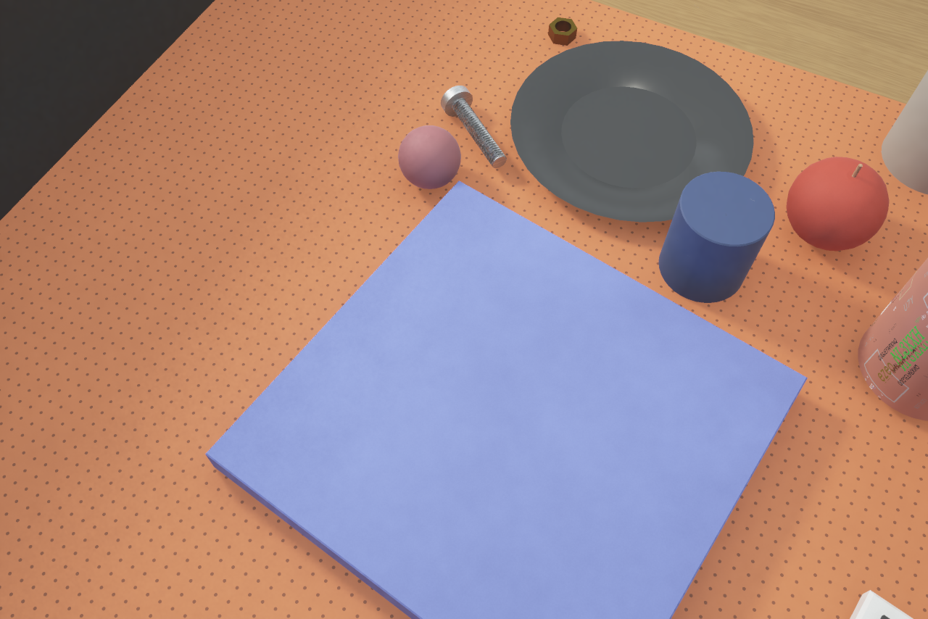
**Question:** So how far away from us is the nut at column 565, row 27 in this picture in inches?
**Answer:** about 26.4 in

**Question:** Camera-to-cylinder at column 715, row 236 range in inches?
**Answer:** about 19.5 in

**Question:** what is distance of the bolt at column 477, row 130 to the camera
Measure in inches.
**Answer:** about 23.6 in

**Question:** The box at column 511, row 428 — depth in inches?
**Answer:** about 18.8 in

